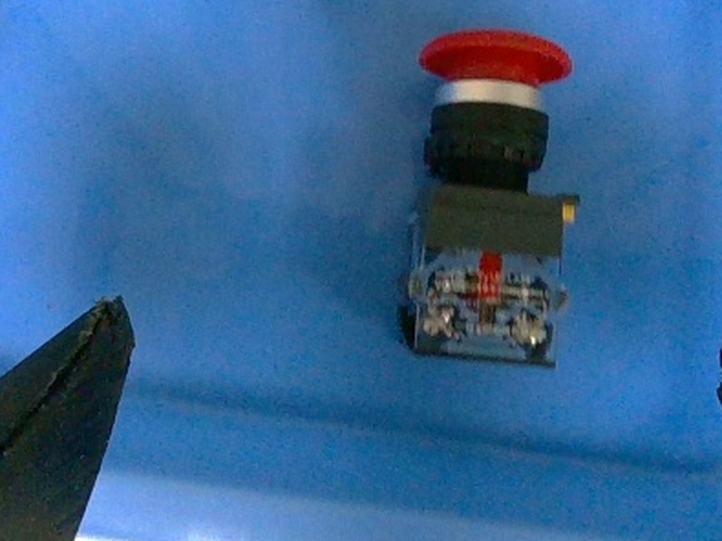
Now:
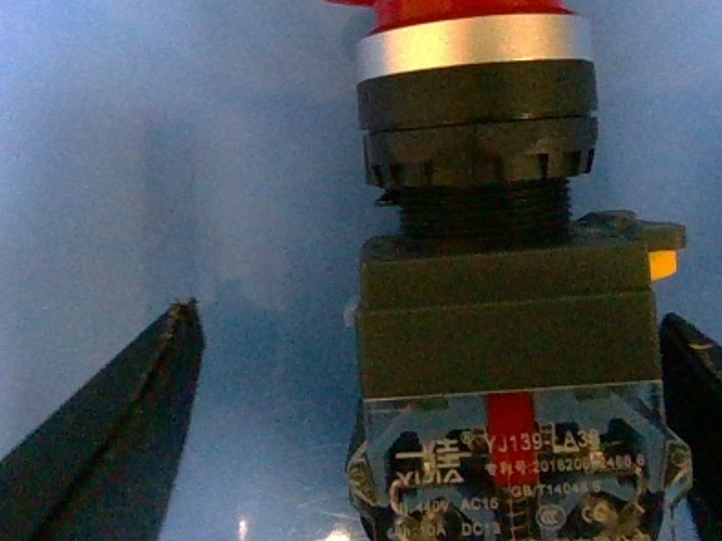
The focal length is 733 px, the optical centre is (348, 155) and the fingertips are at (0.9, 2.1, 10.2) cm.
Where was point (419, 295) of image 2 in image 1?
[457, 201]
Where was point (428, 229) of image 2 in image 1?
[460, 179]
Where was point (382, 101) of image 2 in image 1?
[448, 114]
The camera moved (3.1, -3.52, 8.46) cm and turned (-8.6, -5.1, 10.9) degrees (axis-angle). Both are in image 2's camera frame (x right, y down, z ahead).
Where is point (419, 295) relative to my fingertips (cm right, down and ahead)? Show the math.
Same point in image 1: (457, 201)
Lens distortion: small
Corrected for the turn = (457, 201) rotated by (8.6, 5.1, -10.9) degrees = (521, 63)
Disparity in y = 63 - 295 = -232 px
Pixels from centre = 63 - 155 = -92 px
Depth = (focal length * move down - pixels from centre * move ahead) / disparity = (733 * (-3.52) - (-92) * 8.46) / (-232) = (-2580.16 - (-778.32)) / (-232) = -1801.84 / (-232) = 7.8 cm
Right of the camera = (x - centre x) * depth / focal length = (419 - 348) * 7.8 / 733 = 0.8 cm
Down from the camera = (y - centre y) * depth / focal length = (295 - 155) * 7.8 / 733 = 1.5 cm
From the fingertips = (right, down, depth) - fingertips = (0.8, 1.5, 7.8) - (0.9, 2.1, 10.2) = (-0.1, -0.6, -2.4) cm
If I closed now, would that point be between the fingertips? maybe
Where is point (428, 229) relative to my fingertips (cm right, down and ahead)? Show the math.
Same point in image 1: (460, 179)
Lens distortion: small
Corrected for the turn = (460, 179) rotated by (8.6, 5.1, -10.9) degrees = (521, 40)
Disparity in y = 40 - 229 = -189 px
Pixels from centre = 40 - 155 = -115 px
Depth = (focal length * move down - pixels from centre * move ahead) / disparity = (733 * (-3.52) - (-115) * 8.46) / (-189) = (-2580.16 - (-972.9)) / (-189) = -1607.26 / (-189) = 8.5 cm
Right of the camera = (x - centre x) * depth / focal length = (428 - 348) * 8.5 / 733 = 0.9 cm
Down from the camera = (y - centre y) * depth / focal length = (229 - 155) * 8.5 / 733 = 0.9 cm
From the fingertips = (right, down, depth) - fingertips = (0.9, 0.9, 8.5) - (0.9, 2.1, 10.2) = (0.0, -1.2, -1.7) cm
If I closed now, would that point be between the fingertips? no
